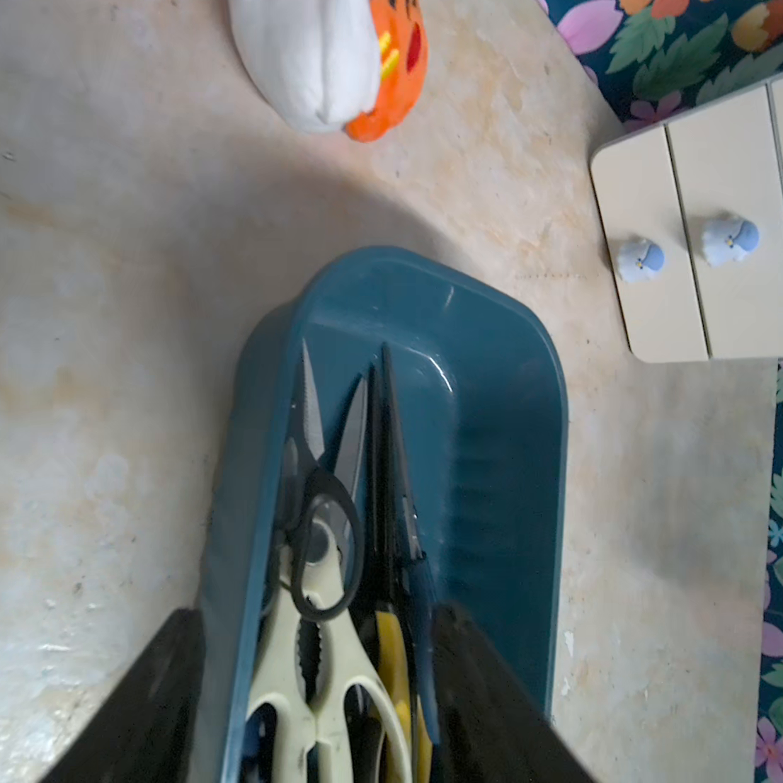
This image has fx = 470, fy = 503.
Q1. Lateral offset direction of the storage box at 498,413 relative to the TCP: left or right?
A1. That's right.

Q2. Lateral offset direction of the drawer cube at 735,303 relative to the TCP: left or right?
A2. That's right.

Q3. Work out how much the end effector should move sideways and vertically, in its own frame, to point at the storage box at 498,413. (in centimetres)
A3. To center the storage box at 498,413 on the tool axis, the gripper moves 9.2 cm to the right and 5.1 cm down.

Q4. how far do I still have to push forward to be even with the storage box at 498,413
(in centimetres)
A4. Still 15.3 cm.

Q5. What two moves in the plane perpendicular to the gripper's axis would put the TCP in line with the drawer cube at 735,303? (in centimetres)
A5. The gripper should go 29.9 cm to the right and 3.3 cm down.

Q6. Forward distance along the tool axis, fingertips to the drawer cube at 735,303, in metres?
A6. Estimated 0.263 m.

